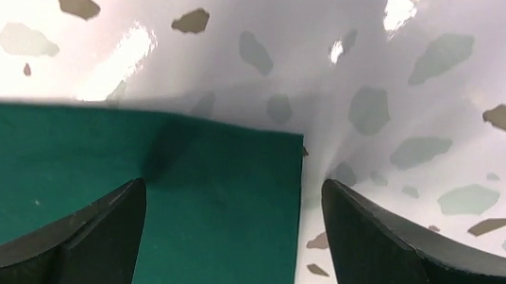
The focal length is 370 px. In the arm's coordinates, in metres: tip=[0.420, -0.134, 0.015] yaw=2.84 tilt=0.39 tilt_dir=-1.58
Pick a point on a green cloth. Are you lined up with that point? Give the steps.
Green cloth: pixel (12, 167)
Where the gripper would land: (235, 179)
Gap right in the picture ≈ -0.098 m
Gap up in the picture ≈ 0.001 m
Picture right, in the arm's axes = (cos(yaw), sin(yaw)) = (cos(2.84), sin(2.84)) = (-0.955, 0.297)
Picture up, in the arm's axes = (-sin(yaw), cos(yaw)) = (-0.297, -0.955)
Move = gap right × picture right + gap up × picture up = -0.098 × (-0.955, 0.297) + 0.001 × (-0.297, -0.955) = (0.093, -0.030) m
Goal = tip + move = (0.420, -0.134) + (0.093, -0.030) = (0.513, -0.164) m
Length of the move = √(0.093² + (-0.030)²) = 0.098 m
Lined up (within 0.02 m)? 0.098 ≥ 0.02, so no
